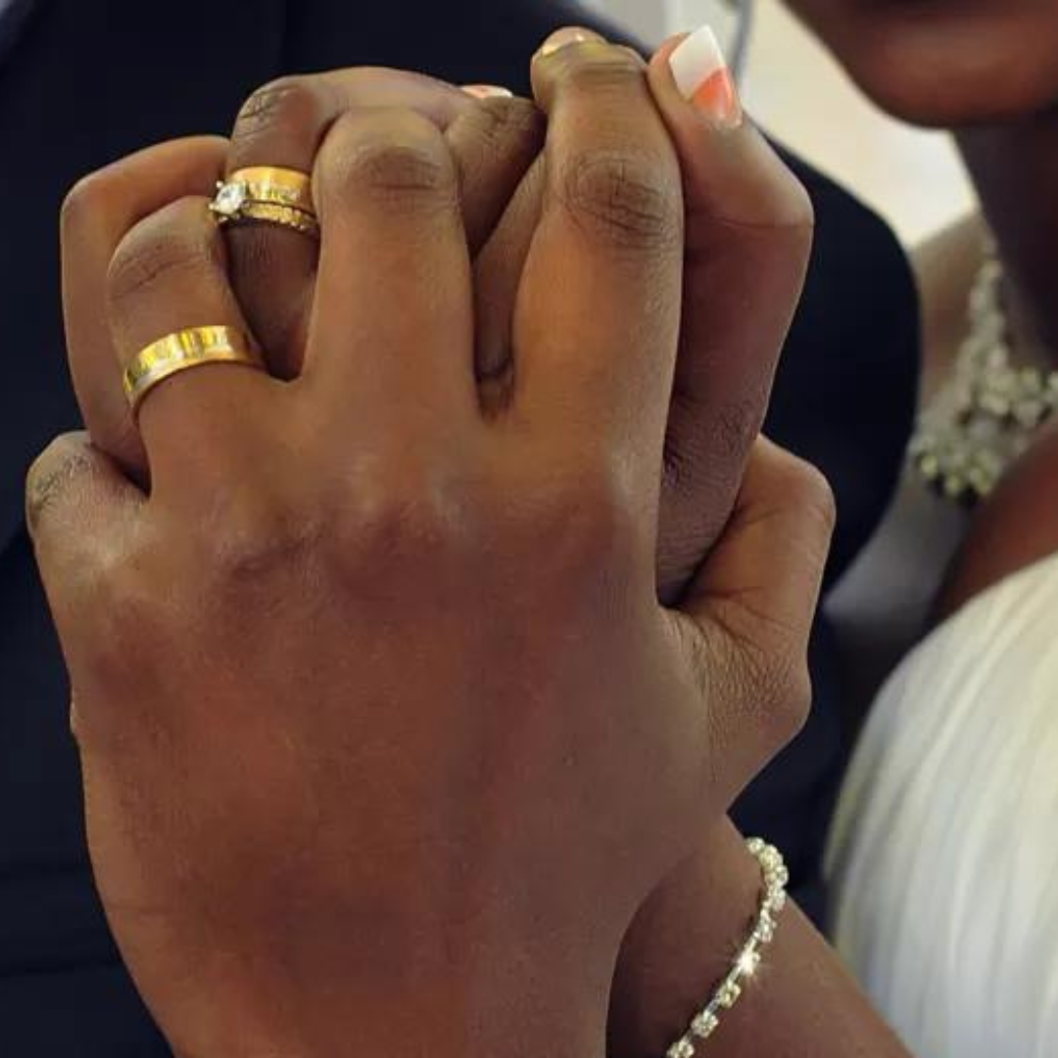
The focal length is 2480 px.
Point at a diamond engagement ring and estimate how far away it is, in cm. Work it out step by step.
Location: (266, 199)
Edges: (216, 194), (312, 204)
Apparent size = sqrt((312 - 216)**2 + (204 - 194)**2) = 97 px
Real size ~ 1.6 cm
Distance from the camera = focal length * real size / apparent size = 2480 * 1.6 / 97 = 40.9 cm
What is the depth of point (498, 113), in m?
0.42
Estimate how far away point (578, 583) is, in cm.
38.0
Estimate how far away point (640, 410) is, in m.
0.39
